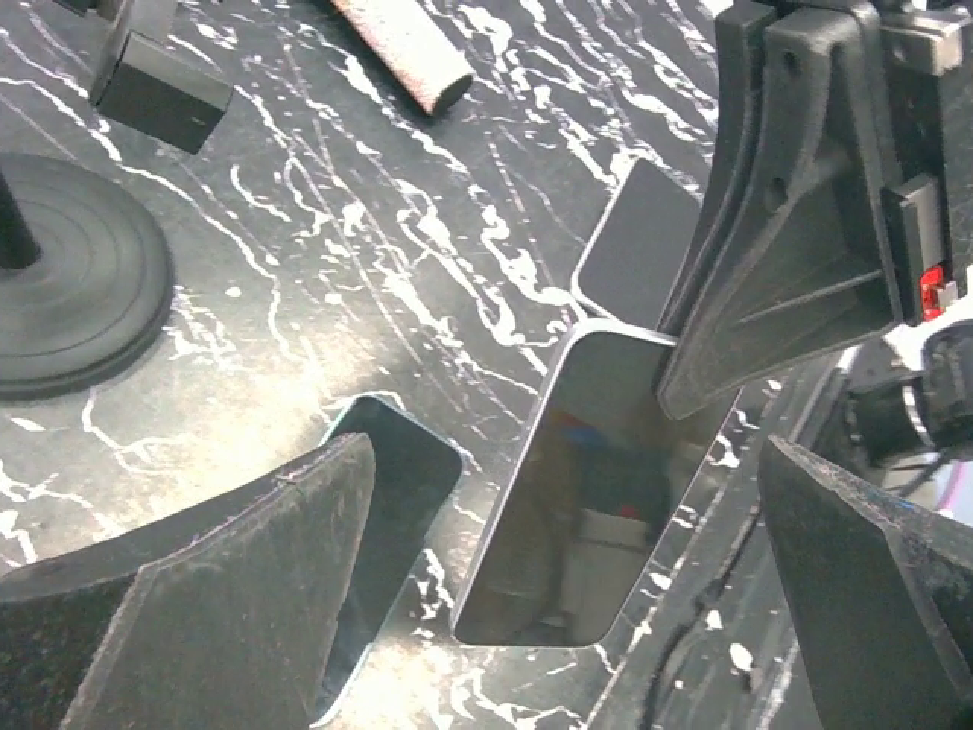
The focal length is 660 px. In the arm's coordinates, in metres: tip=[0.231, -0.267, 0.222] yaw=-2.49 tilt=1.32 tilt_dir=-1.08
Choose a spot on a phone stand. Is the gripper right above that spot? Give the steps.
Phone stand: pixel (55, 250)
Where the gripper would land: (340, 550)
Error right in the picture ≈ -0.140 m
Error up in the picture ≈ 0.115 m
Picture right, in the arm's axes = (cos(yaw), sin(yaw)) = (cos(-2.49), sin(-2.49)) = (-0.795, -0.606)
Picture up, in the arm's axes = (-sin(yaw), cos(yaw)) = (0.606, -0.795)
Move = error right × picture right + error up × picture up = -0.140 × (-0.795, -0.606) + 0.115 × (0.606, -0.795) = (0.181, -0.007) m
Goal = tip + move = (0.231, -0.267) + (0.181, -0.007) = (0.412, -0.274) m
Distance to move = √(0.181² + (-0.007)²) = 0.181 m
Lined up (within 0.02 m)? 0.181 ≥ 0.02, so no
